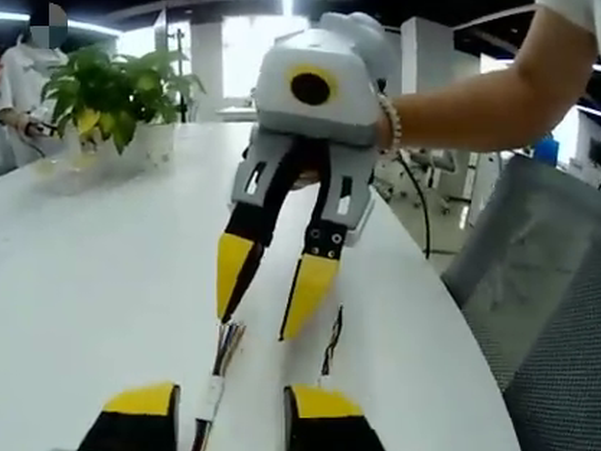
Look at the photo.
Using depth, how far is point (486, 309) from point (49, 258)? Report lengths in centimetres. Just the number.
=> 51.5
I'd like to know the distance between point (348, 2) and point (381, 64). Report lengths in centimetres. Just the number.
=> 540.3
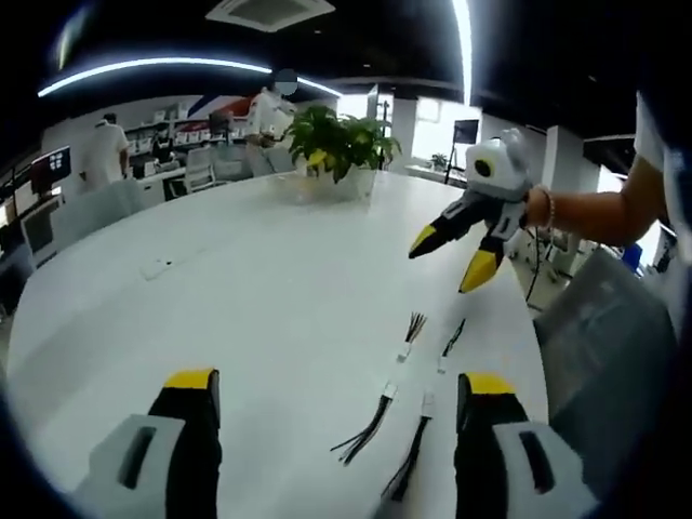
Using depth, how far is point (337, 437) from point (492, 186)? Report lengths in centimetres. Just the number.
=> 29.1
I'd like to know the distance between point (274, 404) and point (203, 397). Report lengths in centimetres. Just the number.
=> 11.2
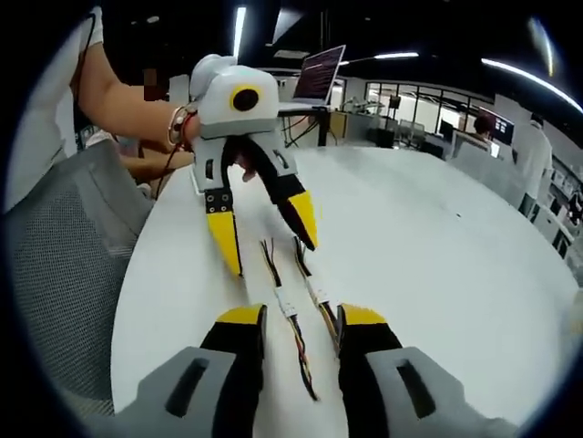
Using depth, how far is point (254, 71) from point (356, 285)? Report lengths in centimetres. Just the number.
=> 22.6
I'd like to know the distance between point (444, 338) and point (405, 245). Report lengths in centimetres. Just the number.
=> 14.2
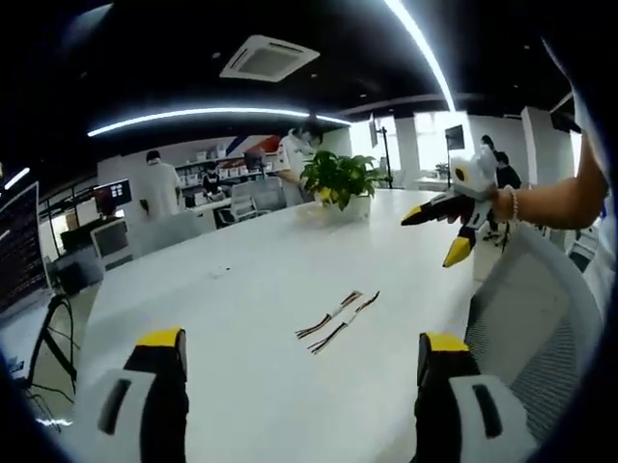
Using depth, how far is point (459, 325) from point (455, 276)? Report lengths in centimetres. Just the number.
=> 16.8
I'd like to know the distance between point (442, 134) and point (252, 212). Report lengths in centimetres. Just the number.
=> 504.7
